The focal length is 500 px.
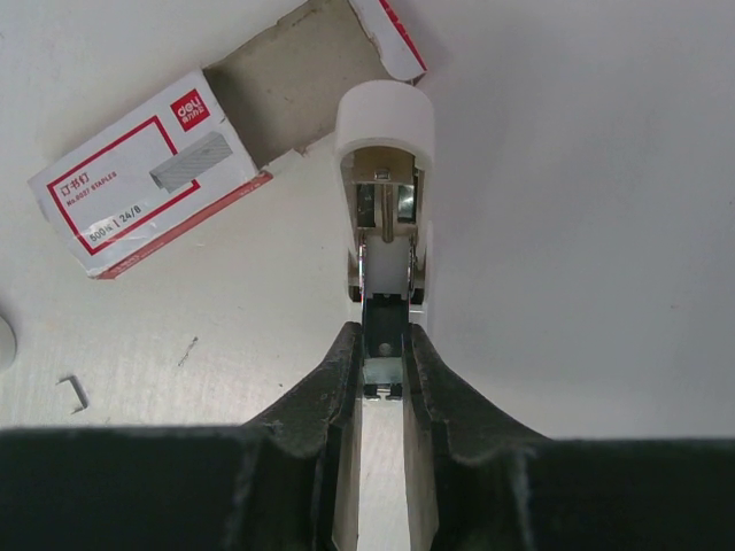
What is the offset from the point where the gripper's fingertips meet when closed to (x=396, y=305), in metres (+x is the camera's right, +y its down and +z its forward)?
(0.004, -0.008, 0.001)

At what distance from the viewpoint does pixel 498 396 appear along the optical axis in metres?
0.175

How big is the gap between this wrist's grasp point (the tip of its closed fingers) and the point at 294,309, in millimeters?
41

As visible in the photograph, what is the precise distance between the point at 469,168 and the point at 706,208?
82 mm

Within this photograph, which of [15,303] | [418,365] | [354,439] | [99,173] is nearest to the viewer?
[354,439]

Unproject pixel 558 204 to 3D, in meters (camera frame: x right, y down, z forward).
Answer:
(0.065, -0.024, 0.164)

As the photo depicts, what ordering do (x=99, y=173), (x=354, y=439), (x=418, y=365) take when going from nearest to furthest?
(x=354, y=439) → (x=418, y=365) → (x=99, y=173)

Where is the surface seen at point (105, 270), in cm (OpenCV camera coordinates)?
(-8.5, -0.2, 16.4)

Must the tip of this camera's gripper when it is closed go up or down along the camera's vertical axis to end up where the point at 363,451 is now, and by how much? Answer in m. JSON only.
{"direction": "down", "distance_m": 0.048}

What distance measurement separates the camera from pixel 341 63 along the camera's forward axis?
6.34 inches

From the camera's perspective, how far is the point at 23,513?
0.104 feet

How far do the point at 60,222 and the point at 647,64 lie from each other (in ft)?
0.642

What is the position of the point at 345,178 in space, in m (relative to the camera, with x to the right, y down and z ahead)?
(-0.005, -0.021, 0.108)

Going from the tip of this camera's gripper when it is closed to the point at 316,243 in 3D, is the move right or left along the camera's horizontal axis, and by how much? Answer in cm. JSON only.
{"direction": "left", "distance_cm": 2.3}

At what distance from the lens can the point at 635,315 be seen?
0.168 metres

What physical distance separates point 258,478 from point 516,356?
0.150 m

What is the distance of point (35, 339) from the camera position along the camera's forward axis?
0.184 meters

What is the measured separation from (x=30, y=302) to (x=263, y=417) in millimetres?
145

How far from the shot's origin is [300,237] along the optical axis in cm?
17.2

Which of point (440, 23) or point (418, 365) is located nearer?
point (418, 365)

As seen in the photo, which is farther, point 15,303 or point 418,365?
point 15,303

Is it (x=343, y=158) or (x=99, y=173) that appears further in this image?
(x=99, y=173)

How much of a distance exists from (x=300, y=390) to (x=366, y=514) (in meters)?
0.114

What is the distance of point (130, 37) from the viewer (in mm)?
166

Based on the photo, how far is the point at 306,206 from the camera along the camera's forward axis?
0.558 ft

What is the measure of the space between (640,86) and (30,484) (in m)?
0.183

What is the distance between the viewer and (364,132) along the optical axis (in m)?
0.097
